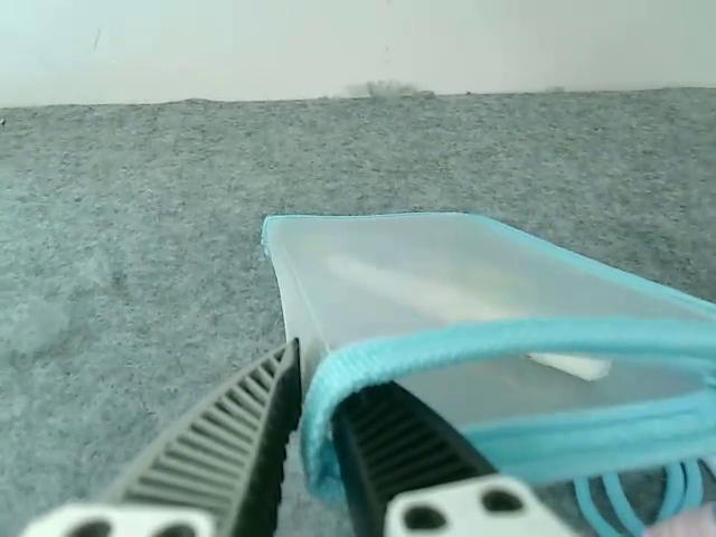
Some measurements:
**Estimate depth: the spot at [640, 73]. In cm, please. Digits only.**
40.3

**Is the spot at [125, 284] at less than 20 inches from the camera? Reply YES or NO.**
YES

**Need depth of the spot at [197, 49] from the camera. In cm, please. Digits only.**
37.4

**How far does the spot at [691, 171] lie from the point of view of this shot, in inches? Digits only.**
11.8

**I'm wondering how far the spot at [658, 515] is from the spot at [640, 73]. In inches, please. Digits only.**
13.9

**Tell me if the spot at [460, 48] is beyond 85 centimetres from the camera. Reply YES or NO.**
NO

